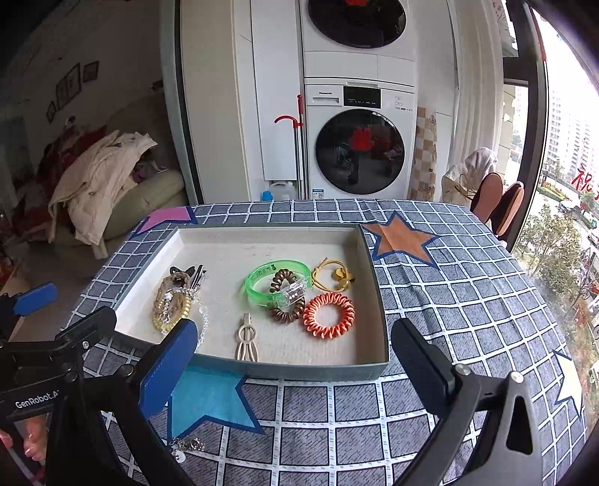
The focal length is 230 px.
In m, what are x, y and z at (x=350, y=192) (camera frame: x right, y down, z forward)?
(0.336, -0.365, 1.278)

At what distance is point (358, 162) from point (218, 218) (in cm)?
98.8

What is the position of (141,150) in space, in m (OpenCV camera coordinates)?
(-0.764, -0.530, 0.888)

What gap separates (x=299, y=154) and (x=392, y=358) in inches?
39.62

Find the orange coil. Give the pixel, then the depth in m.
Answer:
(328, 315), 0.238 m

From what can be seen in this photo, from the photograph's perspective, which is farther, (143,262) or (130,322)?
(143,262)

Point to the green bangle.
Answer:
(279, 282)

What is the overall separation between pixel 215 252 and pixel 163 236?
0.494 feet

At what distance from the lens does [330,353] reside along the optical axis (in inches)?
7.98

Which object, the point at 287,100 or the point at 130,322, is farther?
the point at 287,100

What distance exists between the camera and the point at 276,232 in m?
0.338

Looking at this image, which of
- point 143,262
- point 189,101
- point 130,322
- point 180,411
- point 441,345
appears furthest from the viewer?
point 189,101

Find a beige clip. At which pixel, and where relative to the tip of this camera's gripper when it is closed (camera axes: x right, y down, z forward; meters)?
(246, 338), offset (-0.048, 0.047, 0.087)

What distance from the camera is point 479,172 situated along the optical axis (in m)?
0.686

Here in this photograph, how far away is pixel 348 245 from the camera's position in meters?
0.333

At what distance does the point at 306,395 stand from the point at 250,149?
1.098m

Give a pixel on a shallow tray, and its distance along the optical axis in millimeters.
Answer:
(374, 292), 228 millimeters

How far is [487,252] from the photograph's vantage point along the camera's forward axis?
0.303m

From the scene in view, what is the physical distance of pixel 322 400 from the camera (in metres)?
0.167

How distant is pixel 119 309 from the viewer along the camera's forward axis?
0.213 metres

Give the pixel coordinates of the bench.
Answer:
(468, 299)

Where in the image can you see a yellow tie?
(331,275)

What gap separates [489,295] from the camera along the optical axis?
230 millimetres
